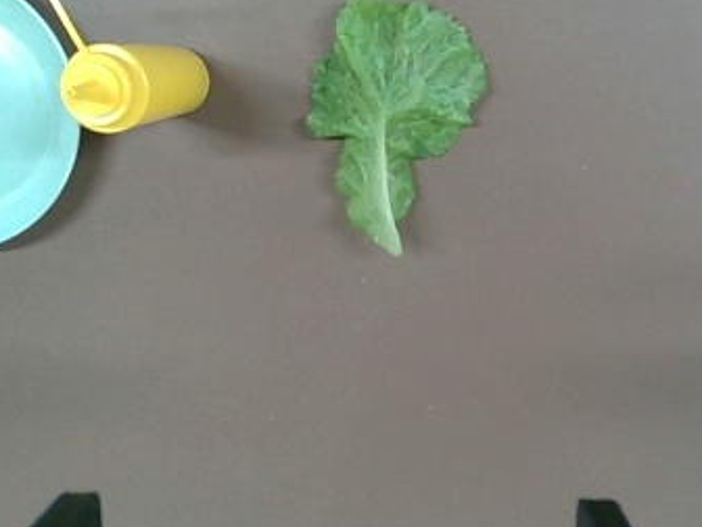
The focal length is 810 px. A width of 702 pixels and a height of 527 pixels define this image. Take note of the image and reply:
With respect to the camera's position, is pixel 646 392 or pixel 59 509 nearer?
pixel 59 509

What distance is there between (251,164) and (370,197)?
91 millimetres

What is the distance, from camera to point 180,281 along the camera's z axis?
1.988 ft

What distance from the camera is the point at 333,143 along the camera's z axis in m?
0.573

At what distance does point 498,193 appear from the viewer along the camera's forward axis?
0.570 metres

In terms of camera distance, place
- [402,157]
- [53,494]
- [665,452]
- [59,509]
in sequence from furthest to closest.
1. [53,494]
2. [665,452]
3. [402,157]
4. [59,509]

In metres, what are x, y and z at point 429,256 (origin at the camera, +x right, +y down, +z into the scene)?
(0.057, -0.006, 0.585)

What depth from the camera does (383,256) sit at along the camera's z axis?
0.588 metres

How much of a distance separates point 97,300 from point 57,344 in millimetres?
48

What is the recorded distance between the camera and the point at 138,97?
43.6cm

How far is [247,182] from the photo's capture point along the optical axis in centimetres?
58.5

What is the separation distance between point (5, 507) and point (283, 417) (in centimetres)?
23.7

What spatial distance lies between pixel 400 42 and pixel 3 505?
0.473m

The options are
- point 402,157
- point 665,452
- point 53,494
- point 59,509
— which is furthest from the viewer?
point 53,494

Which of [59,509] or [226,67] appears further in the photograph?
[226,67]

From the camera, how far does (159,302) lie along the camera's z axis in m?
0.612

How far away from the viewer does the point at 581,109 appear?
1.807ft

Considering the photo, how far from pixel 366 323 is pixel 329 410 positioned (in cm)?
7.5

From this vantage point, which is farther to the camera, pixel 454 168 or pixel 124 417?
pixel 124 417

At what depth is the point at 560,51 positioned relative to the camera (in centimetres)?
54.3

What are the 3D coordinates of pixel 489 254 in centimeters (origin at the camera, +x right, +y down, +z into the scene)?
(10.1, -0.7, 58.1)

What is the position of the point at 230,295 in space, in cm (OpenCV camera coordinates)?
(-8.8, 2.3, 60.5)

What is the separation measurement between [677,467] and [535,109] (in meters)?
0.293
